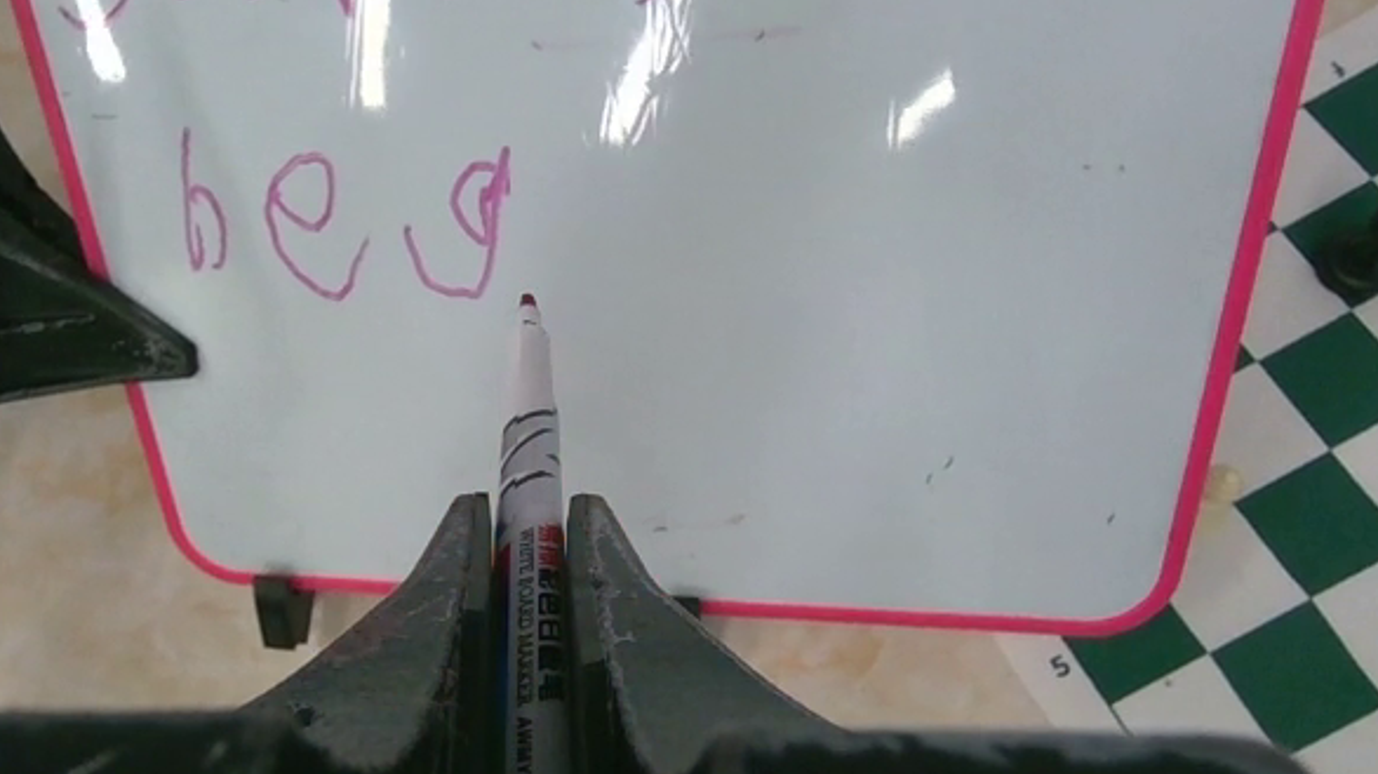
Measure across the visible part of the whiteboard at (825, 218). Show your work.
Real size ≈ 34.9 cm
Opposite edges: (81, 218), (1263, 218)
Size in the image = 1263 − 81 = 1182 px
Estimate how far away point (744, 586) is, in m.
0.35
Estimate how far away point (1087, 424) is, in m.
0.29
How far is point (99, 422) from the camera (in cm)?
46.9
